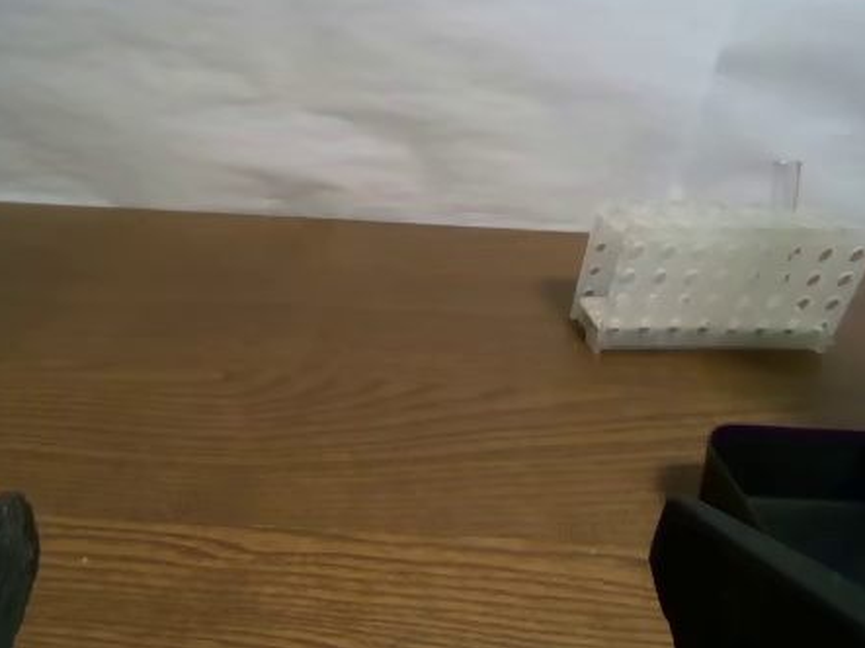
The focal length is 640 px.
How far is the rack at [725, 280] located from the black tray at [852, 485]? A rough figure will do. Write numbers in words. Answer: fifteen centimetres
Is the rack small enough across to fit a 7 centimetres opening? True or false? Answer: false
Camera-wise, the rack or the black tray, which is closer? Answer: the black tray
